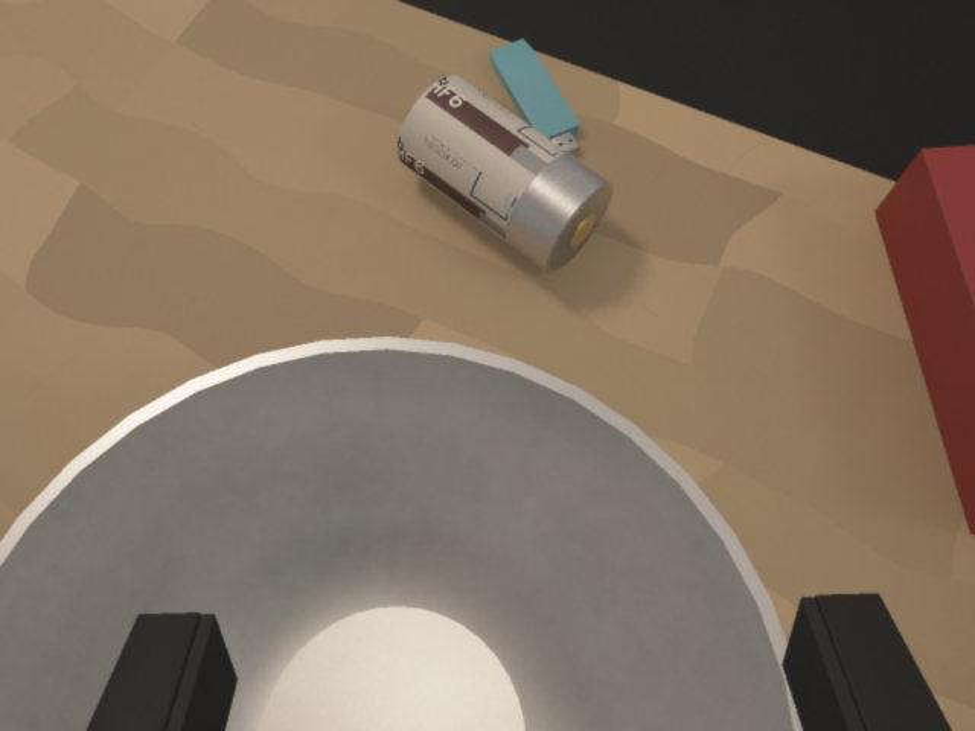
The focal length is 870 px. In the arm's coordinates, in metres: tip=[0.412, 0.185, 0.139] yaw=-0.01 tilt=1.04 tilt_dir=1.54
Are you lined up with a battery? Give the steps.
Battery: at (503, 172)
Where the gripper would land if lowered straight down: (495, 678)
Error right in the picture ≈ 0.006 m
Error up in the picture ≈ 0.138 m
Picture right, in the arm's axes = (cos(yaw), sin(yaw)) = (cos(-0.01), sin(-0.01)) = (1.000, -0.010)
Picture up, in the arm's axes = (-sin(yaw), cos(yaw)) = (0.010, 1.000)
Move = error right · picture right + error up · picture up = 0.006 · (1.000, -0.010) + 0.138 · (0.010, 1.000) = (0.007, 0.138) m
Target = tip + move = (0.412, 0.185) + (0.007, 0.138) = (0.419, 0.323) m
Length of the move = √(0.007² + 0.138²) = 0.138 m
Lined up (within 0.02 m)? 0.138 ≥ 0.02, so no
